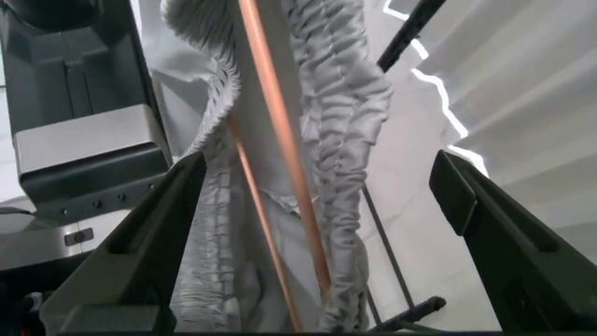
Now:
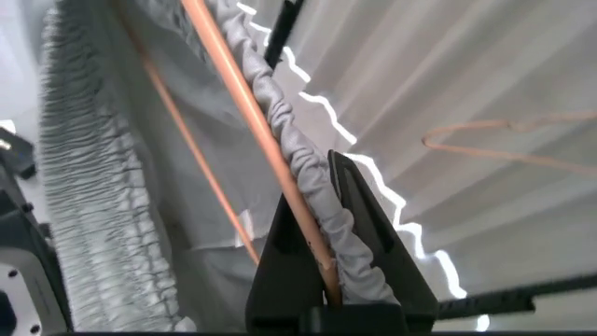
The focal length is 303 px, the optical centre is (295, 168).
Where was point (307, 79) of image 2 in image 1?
[425, 56]
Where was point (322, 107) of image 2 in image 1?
[434, 89]
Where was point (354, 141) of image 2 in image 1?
[464, 134]
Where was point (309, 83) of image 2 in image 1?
[426, 60]
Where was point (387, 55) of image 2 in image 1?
[539, 39]
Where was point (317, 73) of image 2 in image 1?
[441, 48]
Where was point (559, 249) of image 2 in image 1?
out of view
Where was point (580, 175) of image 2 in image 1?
out of view
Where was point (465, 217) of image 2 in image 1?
[593, 251]
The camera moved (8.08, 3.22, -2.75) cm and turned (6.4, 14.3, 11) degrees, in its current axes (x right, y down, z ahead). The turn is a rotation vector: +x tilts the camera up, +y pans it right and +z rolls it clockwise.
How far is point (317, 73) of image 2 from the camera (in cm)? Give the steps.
Same point in image 1: (441, 48)
Lens distortion: small
Corrected for the turn = (441, 48) rotated by (-6.4, -14.3, -11) degrees = (334, 77)
Disparity in x = 334 - 317 = 17 px
Pixels from centre = 334 - 295 = 39 px
Depth = (focal length * move right - pixels from centre * move ahead) / disparity = (303 * 8.08 - 39 * (-2.75)) / 17 = (2448.24 - (-107.25)) / 17 = 2555.49 / 17 = 150.3 cm
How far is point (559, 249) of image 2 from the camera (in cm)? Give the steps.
Same point in image 1: out of view, so can't triangulate
Estimated depth: about 100.5 cm
